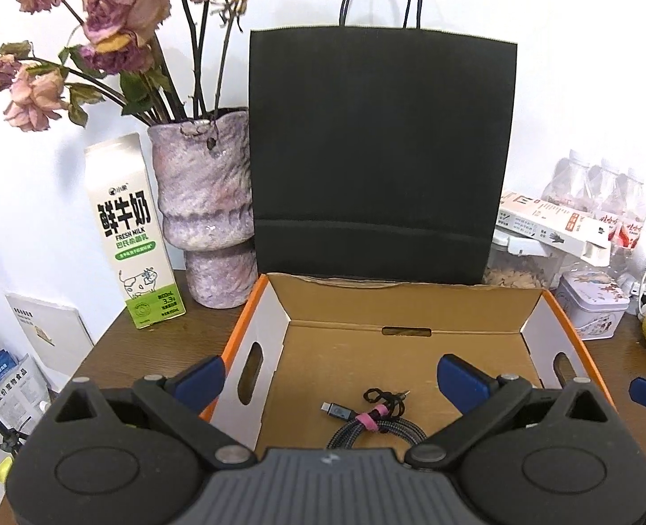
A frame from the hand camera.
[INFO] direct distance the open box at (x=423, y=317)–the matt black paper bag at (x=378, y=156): 18.2 cm
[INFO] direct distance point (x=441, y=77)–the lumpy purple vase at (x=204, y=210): 26.4 cm
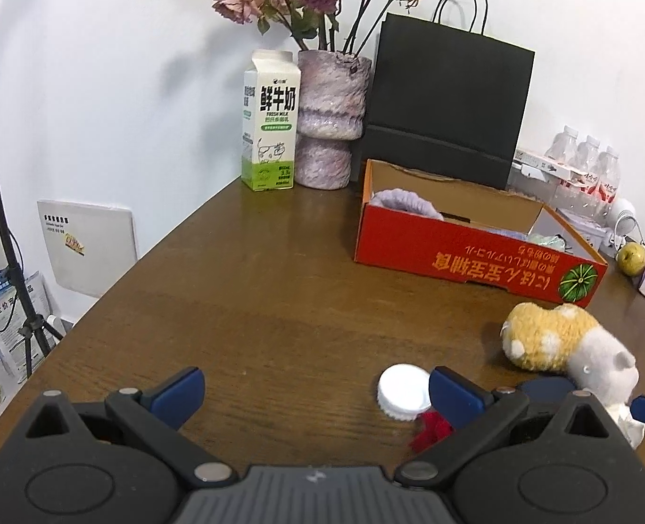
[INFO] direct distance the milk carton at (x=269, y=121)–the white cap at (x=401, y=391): 44.0 cm
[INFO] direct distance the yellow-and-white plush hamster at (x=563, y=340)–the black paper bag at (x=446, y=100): 41.1 cm
